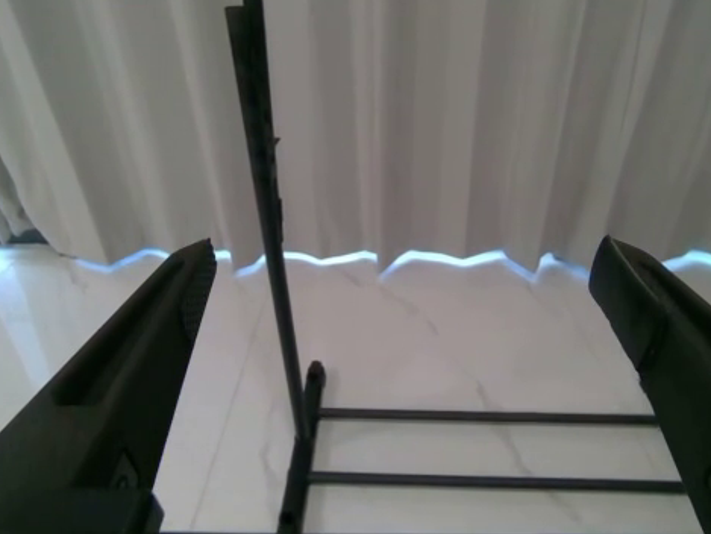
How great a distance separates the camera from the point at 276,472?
0.904m

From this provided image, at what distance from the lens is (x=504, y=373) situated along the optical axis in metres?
1.089

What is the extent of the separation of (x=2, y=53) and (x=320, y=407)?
1152 millimetres

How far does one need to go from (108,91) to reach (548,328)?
49.25 inches

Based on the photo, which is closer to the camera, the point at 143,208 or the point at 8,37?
the point at 8,37

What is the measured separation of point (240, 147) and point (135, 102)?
277 millimetres

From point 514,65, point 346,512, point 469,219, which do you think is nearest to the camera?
point 346,512

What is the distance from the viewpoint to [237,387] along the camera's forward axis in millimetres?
1079

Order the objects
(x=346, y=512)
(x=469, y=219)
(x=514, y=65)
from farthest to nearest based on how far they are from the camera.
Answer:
(x=469, y=219) → (x=514, y=65) → (x=346, y=512)

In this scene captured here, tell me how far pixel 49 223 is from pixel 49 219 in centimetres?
1.7

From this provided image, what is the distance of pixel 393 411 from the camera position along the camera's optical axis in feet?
3.280

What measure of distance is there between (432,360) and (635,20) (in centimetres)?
87.7

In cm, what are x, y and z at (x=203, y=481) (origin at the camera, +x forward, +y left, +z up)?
(89.3, 27.4, -39.0)

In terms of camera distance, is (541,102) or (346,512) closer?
(346,512)

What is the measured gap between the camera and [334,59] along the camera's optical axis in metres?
1.168

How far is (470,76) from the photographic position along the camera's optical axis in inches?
45.67

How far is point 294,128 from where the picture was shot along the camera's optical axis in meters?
1.264

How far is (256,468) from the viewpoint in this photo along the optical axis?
2.997 ft

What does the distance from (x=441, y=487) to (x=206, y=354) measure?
0.612 meters

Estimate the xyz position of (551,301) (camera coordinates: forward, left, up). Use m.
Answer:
(1.295, -0.522, -0.091)

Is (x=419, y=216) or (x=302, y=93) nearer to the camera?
(x=302, y=93)

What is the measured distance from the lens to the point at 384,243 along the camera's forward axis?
1.381 metres

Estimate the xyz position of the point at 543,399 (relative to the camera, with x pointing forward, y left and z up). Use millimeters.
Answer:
(1024, -397, -280)
